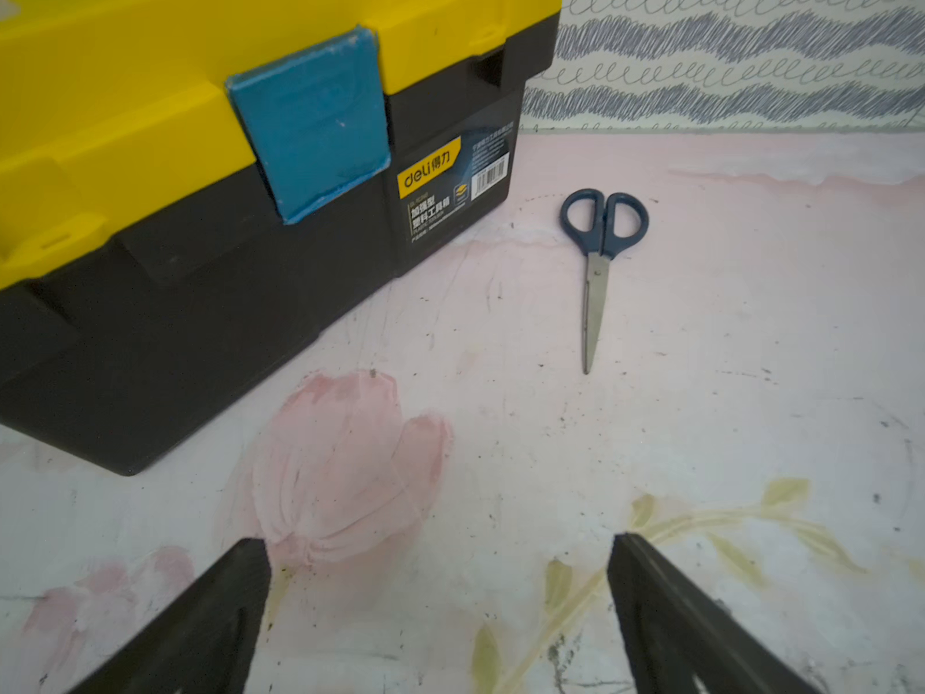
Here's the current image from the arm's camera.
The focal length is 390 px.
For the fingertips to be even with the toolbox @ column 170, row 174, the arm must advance 86 mm.
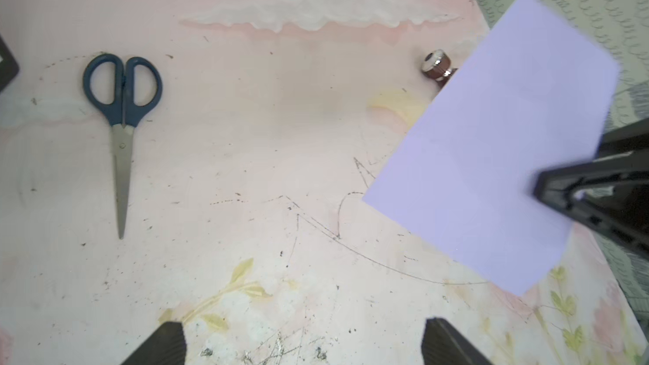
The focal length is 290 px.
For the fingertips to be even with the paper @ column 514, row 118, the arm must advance 85 mm.
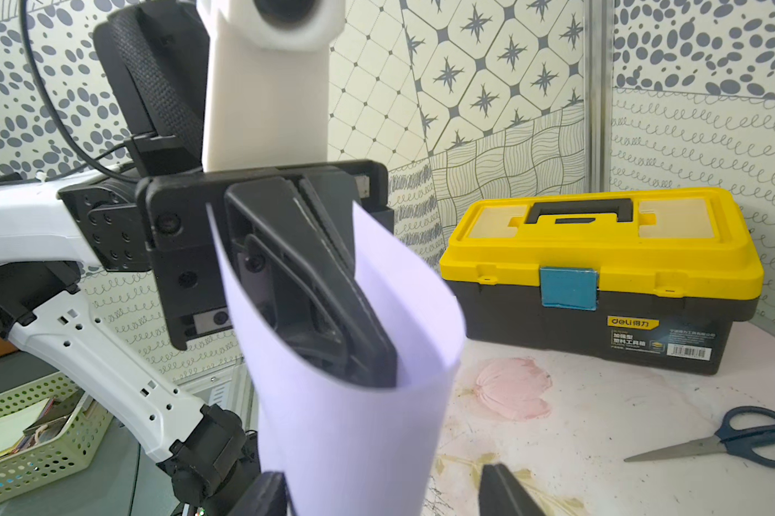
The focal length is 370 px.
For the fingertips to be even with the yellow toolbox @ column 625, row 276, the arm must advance 329 mm.
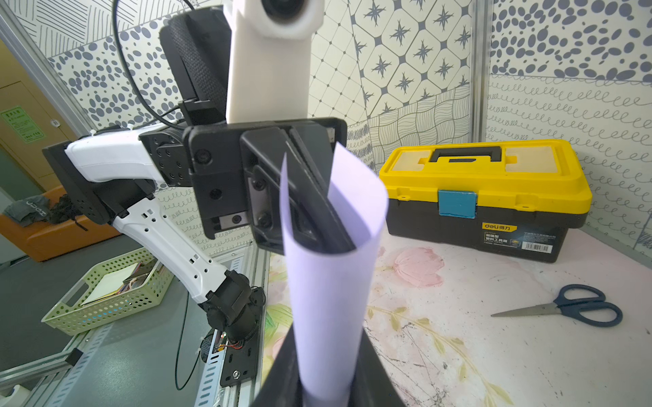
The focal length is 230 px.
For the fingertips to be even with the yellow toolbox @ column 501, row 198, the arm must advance 304 mm.
